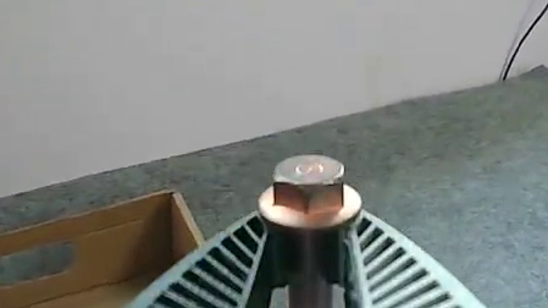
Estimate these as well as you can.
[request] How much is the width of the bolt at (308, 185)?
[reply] 15 mm
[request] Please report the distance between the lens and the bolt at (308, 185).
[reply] 109 mm
